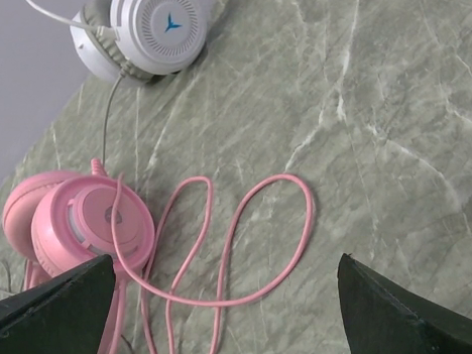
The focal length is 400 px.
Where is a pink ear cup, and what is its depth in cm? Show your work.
Location: (20, 207)
Opposite edges: (13, 247), (50, 172)
Size in the image = sqrt((50 - 13)^2 + (247 - 172)^2) = 84 px
True size: about 8.4 cm
Depth = focal length * true size / size in the image = 400 * 8.4 / 84 = 40.0 cm
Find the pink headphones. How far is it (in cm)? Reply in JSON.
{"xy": [59, 217], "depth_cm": 31.6}
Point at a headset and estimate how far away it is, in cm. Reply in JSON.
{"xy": [141, 33], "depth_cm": 37.0}
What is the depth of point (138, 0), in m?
0.358
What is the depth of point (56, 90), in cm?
62.7
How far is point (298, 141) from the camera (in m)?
0.304
